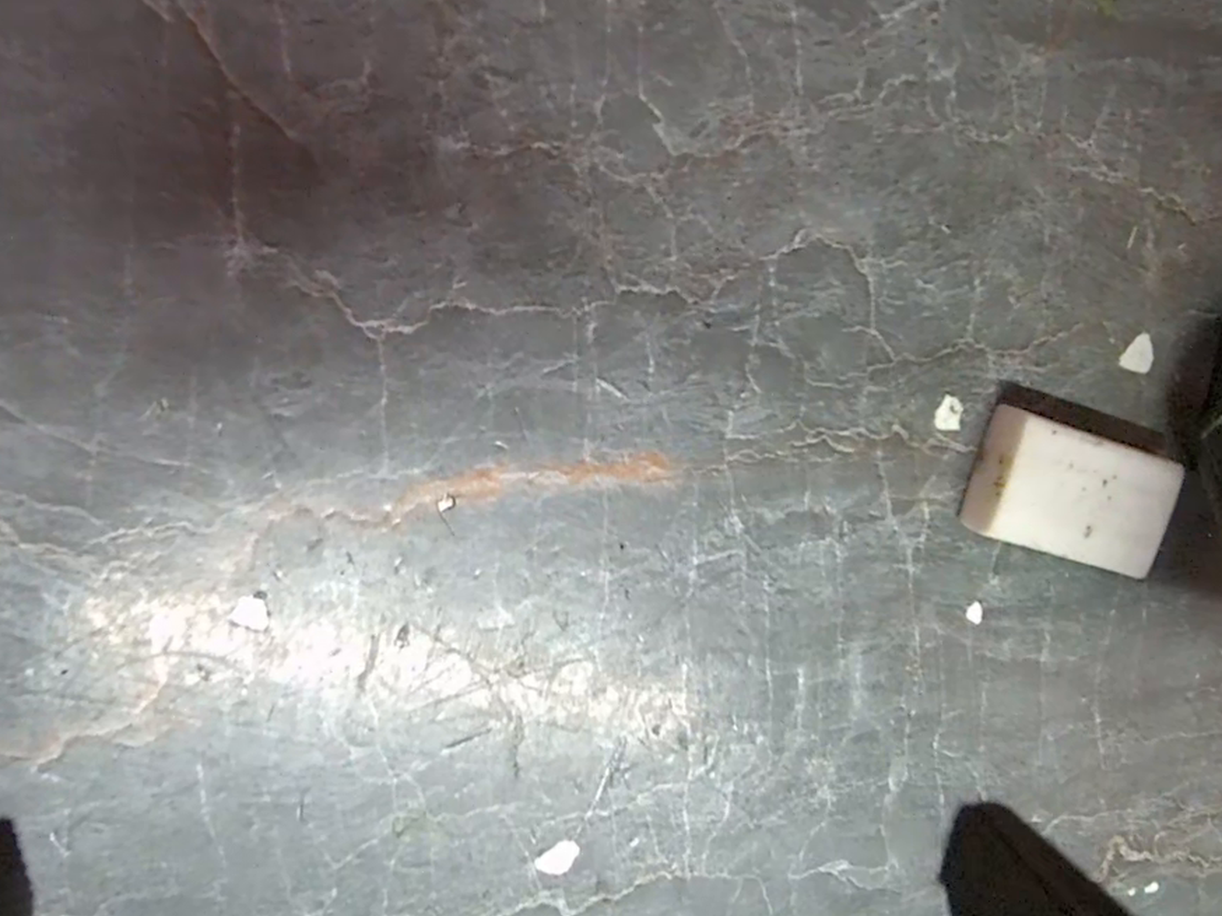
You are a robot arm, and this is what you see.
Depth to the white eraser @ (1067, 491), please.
Close to 193 mm.
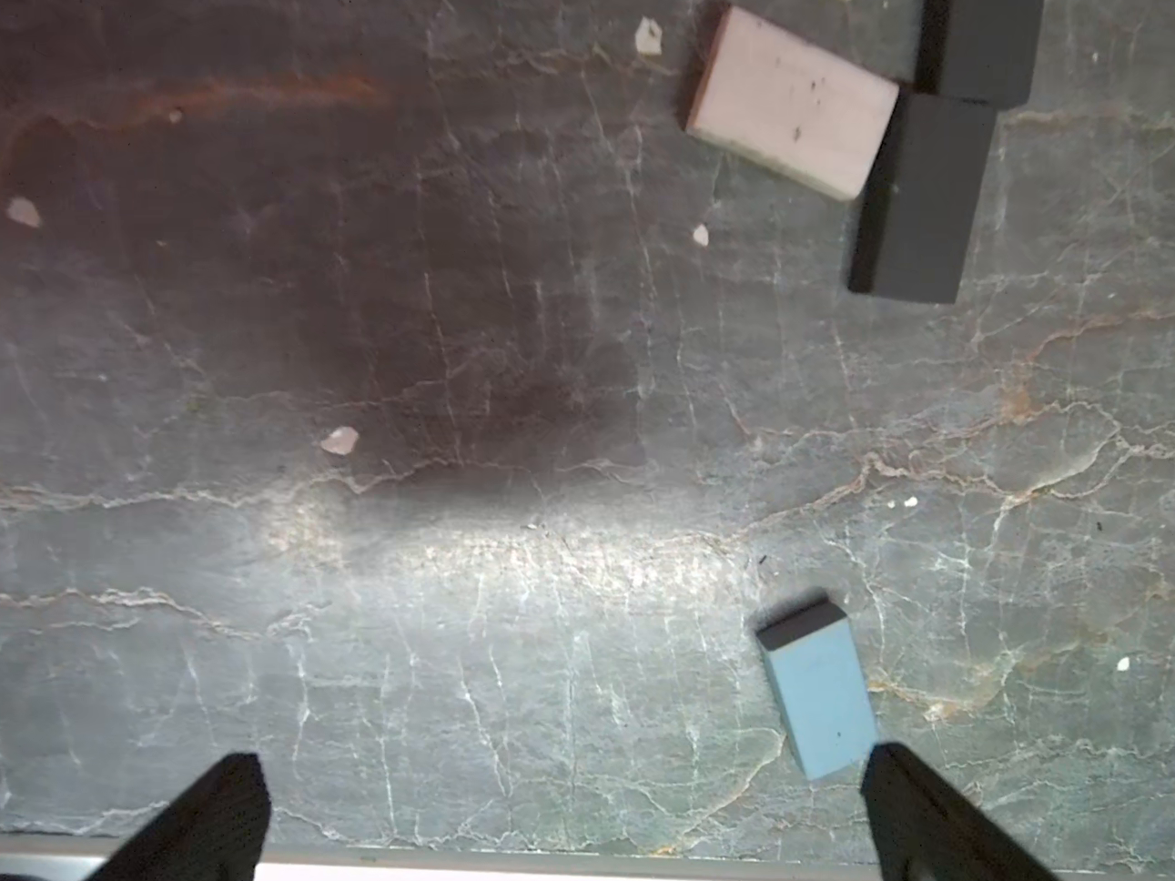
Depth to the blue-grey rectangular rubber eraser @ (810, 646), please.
Close to 173 mm.
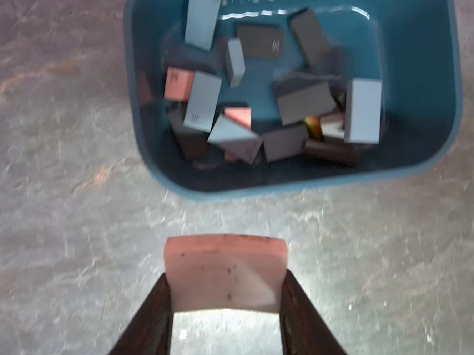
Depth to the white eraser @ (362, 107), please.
Close to 187 mm.
